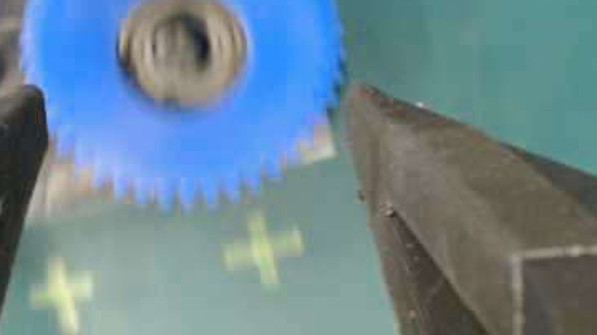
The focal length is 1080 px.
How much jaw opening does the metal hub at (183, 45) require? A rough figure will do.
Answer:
About 3 cm.
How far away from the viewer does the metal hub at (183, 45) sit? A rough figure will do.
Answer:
Maybe 29 cm.
